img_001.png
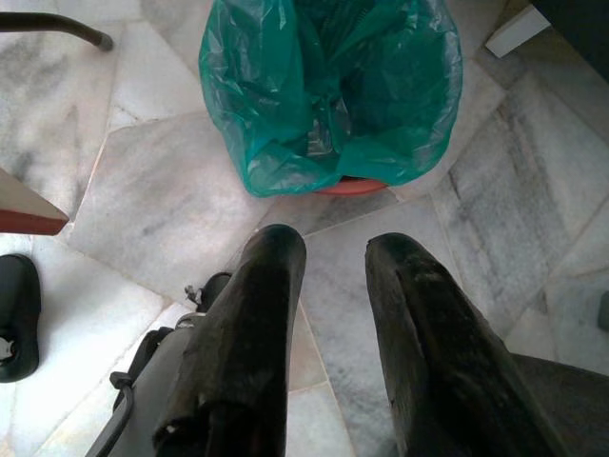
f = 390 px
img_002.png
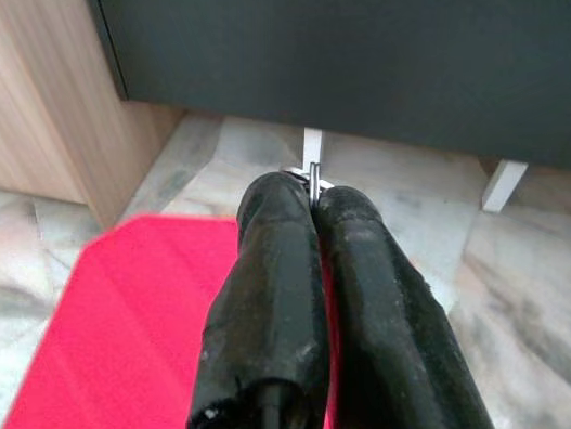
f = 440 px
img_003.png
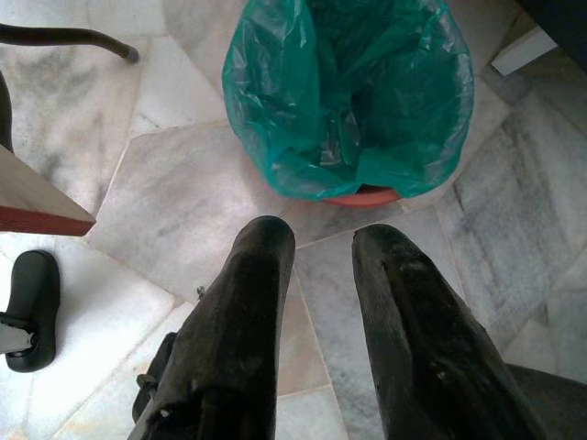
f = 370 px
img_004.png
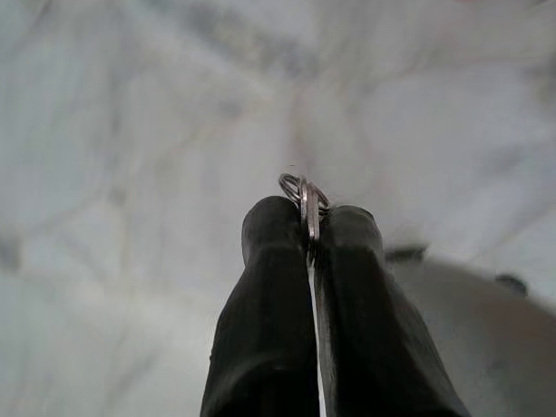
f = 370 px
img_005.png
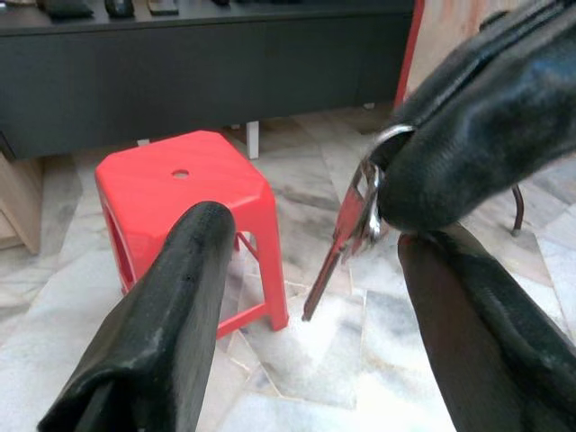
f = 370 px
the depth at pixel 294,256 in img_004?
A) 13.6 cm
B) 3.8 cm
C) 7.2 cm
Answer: C)
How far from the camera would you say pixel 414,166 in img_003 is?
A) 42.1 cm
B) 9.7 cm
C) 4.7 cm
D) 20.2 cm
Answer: A)
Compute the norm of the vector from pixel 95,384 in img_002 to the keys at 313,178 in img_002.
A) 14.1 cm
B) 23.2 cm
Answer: B)
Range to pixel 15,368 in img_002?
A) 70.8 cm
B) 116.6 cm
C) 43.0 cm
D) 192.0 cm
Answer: A)
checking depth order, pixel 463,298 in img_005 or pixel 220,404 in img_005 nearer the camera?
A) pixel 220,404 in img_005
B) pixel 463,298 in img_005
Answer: B)
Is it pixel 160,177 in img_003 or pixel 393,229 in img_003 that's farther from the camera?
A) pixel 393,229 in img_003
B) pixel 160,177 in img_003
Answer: B)
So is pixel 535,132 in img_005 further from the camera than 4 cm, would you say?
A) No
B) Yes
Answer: B)
